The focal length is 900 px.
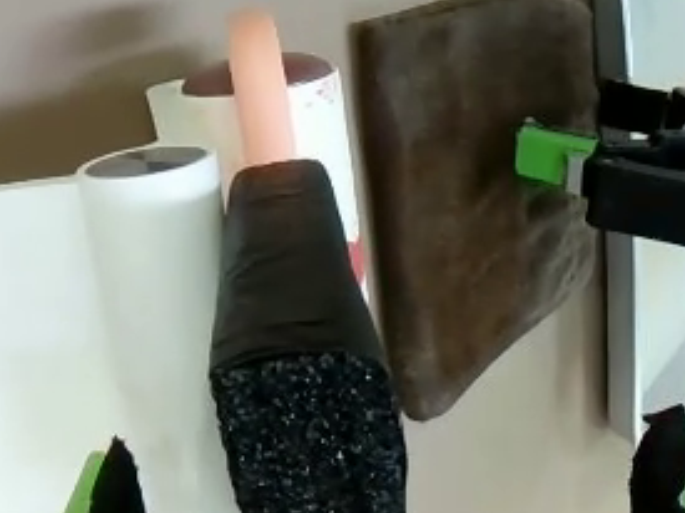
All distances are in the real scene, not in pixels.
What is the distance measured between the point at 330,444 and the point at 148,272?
63 millimetres

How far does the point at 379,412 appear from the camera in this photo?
0.339ft

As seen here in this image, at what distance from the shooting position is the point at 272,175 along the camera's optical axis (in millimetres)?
167

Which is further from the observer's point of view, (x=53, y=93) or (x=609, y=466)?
(x=609, y=466)

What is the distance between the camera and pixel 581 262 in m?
0.463

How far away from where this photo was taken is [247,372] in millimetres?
100

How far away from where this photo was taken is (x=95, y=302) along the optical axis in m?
0.171

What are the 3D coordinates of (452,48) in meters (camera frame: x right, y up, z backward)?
(0.045, 0.083, -0.356)

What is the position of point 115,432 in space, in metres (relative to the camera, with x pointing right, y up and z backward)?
(-0.046, -0.037, -0.180)

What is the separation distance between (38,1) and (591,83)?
321 mm

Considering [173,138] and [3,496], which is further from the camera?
[173,138]

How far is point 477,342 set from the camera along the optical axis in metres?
0.400

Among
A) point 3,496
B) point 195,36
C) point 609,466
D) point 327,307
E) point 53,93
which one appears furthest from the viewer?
point 609,466

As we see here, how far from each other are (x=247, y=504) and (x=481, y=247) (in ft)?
0.978

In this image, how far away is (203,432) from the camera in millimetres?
165

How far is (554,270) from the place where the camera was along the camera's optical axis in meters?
0.442

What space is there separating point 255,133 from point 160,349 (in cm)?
6.0

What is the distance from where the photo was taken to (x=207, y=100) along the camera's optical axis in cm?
22.4

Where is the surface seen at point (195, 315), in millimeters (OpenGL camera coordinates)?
(-26, -11, -158)

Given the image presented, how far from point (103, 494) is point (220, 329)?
0.038 meters

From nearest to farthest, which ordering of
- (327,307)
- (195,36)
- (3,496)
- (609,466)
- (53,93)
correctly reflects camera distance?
(327,307) < (3,496) < (53,93) < (195,36) < (609,466)

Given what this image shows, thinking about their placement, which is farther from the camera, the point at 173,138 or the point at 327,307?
the point at 173,138

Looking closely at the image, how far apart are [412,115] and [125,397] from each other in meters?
0.202
